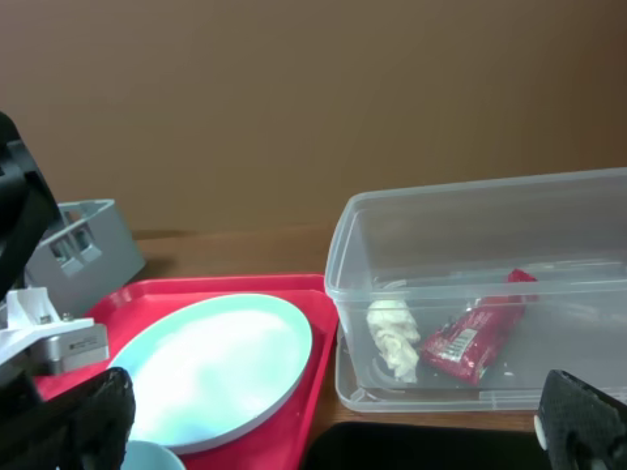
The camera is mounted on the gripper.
Estimate the camera's range to the surface at (618,161). Give it in mm.
=> 525
How far is the surface at (618,161) to the surface at (451,405)? Give it in mm.
=> 434
Report the point-to-point distance between the surface at (256,397) and the surface at (354,124). Give it in mm.
=> 374
